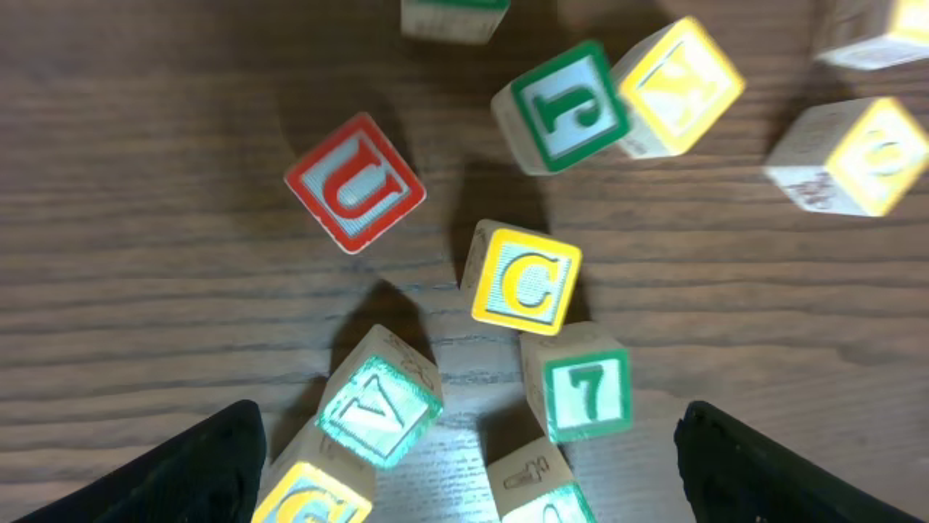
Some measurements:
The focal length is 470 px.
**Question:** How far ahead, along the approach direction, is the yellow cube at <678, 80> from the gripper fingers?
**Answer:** 8.2 cm

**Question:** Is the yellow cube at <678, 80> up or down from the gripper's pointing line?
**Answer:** up

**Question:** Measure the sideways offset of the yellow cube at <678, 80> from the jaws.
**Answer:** 6.5 cm right

